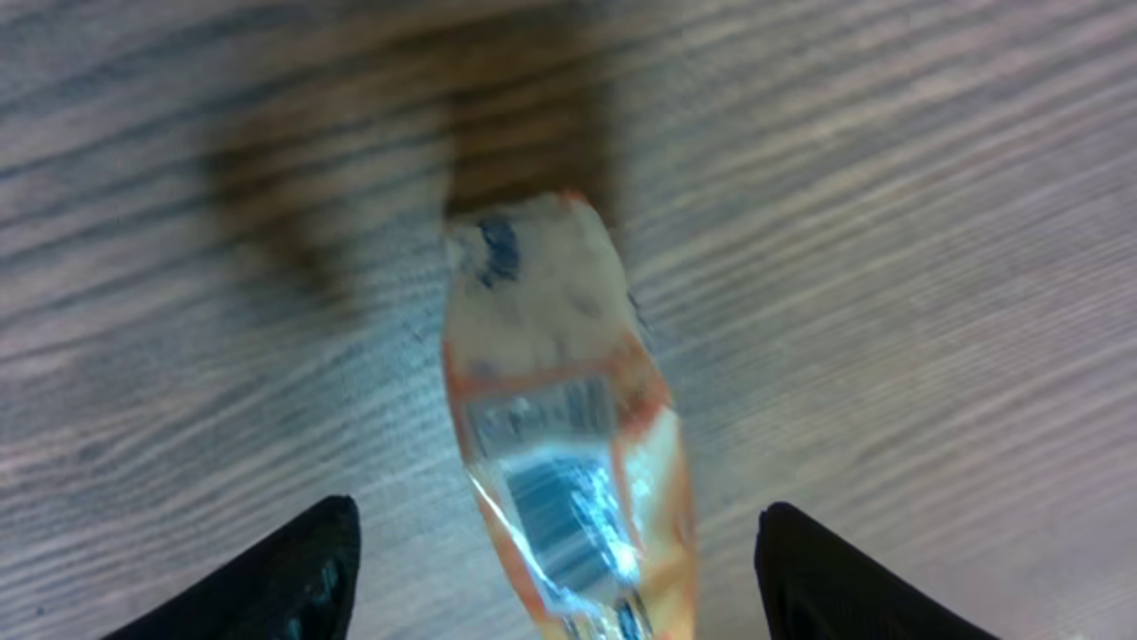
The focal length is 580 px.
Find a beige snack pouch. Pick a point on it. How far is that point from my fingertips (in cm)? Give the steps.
Where the fingertips would meet: pixel (562, 529), depth: about 9.5 cm
Beige snack pouch: pixel (565, 420), depth: about 7.7 cm
Forward = object depth - fingertip depth = 7.7 - 9.5 = -1.8 cm
Right of the fingertips: about 0.1 cm
Down from the fingertips: about -2.1 cm
Total distance = sqrt(forward^2 + right^2 + down^2) = sqrt((-1.8)^2 + 0.1^2 + (-2.1)^2) = 2.8 cm
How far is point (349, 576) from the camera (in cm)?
9.5
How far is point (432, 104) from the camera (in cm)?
9.9
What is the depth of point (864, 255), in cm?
13.4
